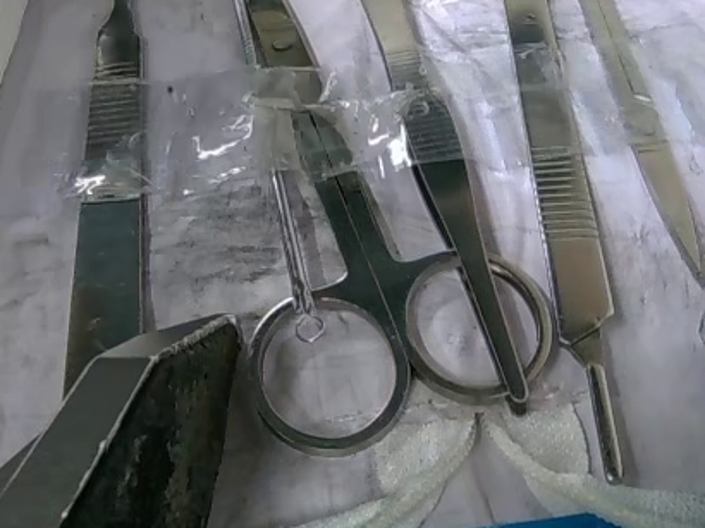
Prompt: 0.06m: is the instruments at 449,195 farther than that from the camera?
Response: Yes

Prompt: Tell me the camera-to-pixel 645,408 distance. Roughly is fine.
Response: Close to 0.09m.

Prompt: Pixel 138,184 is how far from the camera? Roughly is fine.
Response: It's 0.12m away.

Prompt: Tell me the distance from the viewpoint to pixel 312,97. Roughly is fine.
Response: Roughly 0.13m.

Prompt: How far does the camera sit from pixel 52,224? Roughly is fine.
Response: Looks like 0.11m.

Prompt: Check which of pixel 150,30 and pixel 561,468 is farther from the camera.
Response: Pixel 150,30, by depth.

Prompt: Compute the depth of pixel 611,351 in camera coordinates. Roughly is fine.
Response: Looks like 0.10m.

